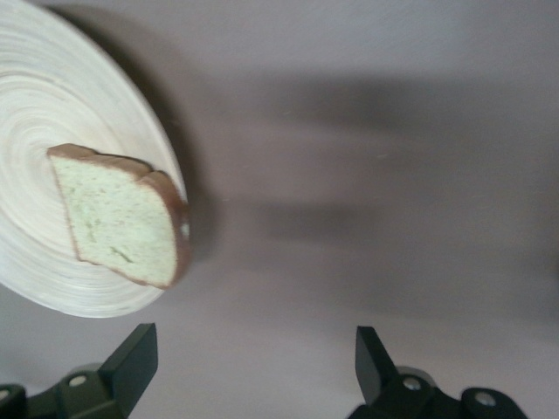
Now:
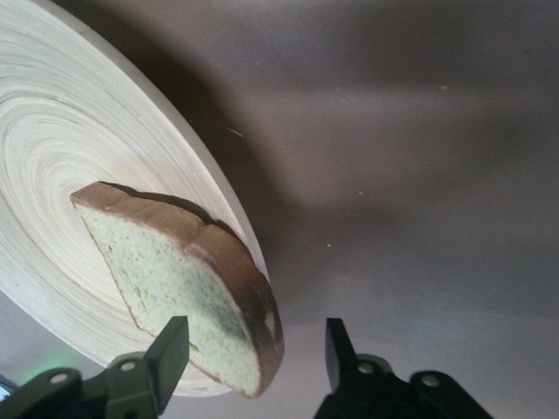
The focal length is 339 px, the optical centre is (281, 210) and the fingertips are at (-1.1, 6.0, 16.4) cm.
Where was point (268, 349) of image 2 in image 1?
[182, 248]
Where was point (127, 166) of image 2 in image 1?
[96, 134]
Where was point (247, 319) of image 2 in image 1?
[173, 222]
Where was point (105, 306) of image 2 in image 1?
[44, 249]
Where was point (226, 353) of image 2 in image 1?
[155, 255]
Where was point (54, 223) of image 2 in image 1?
[14, 175]
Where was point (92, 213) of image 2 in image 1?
[65, 162]
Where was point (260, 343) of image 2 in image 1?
[179, 240]
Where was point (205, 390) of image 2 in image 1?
[128, 309]
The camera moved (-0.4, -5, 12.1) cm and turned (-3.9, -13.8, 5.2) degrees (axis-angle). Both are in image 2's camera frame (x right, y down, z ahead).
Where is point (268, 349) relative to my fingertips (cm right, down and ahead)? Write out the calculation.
Same point in image 1: (182, 248)
Lens distortion: small
Corrected for the turn = (182, 248) rotated by (3.9, 13.8, -5.2) degrees = (269, 228)
Parallax in y = 228 - 349 = -121 px
Pixels from centre = 228 - 210 = 18 px
Depth = (focal length * move down - pixels from centre * move ahead) / parallax = (339 * (-5) - 18 * 12.1) / (-121) = (-1695 - 217.8) / (-121) = -1912.8 / (-121) = 15.8 cm
Right of the camera = (x - centre x) * depth / focal length = (268 - 281) * 15.8 / 339 = -0.6 cm
Down from the camera = (y - centre y) * depth / focal length = (349 - 210) * 15.8 / 339 = 6.5 cm
Offset = (right, down, depth) - fingertips = (-0.6, 6.5, 15.8) - (-1.1, 6.0, 16.4) = (0.5, 0.5, -0.6) cm
Would the fingertips close on that exact spot? yes
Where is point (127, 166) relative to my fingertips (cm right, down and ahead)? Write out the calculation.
Same point in image 1: (96, 134)
Lens distortion: small
Corrected for the turn = (96, 134) rotated by (3.9, 13.8, -5.2) degrees = (183, 130)
Parallax in x = 183 - 127 = 56 px
Pixels from centre = 183 - 281 = -98 px
Depth = (focal length * move right - pixels from centre * move ahead) / parallax = (339 * (-0.4) - (-98) * 12.1) / 56 = (-135.6 - (-1185.8)) / 56 = 1050.2 / 56 = 18.8 cm
Right of the camera = (x - centre x) * depth / focal length = (127 - 281) * 18.8 / 339 = -8.5 cm
Down from the camera = (y - centre y) * depth / focal length = (166 - 210) * 18.8 / 339 = -2.4 cm
Offset = (right, down, depth) - fingertips = (-8.5, -2.4, 18.8) - (-1.1, 6.0, 16.4) = (-7.4, -8.4, 2.4) cm
Would the fingertips close on that exact spot? no
